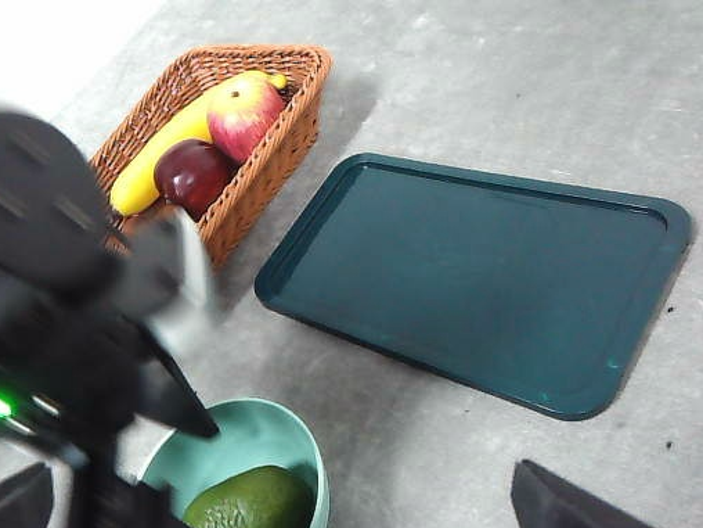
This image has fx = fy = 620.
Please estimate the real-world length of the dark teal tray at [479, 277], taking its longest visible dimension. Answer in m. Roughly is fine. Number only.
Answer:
0.27
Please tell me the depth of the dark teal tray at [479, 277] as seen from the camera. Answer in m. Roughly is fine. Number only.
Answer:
0.42
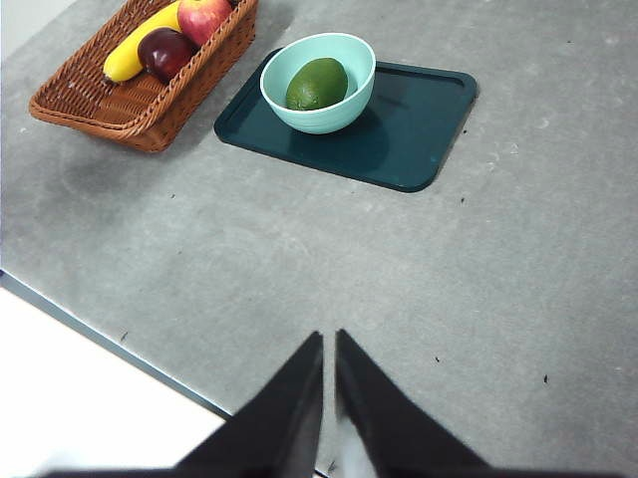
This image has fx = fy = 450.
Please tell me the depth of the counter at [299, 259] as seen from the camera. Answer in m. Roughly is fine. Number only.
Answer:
0.41
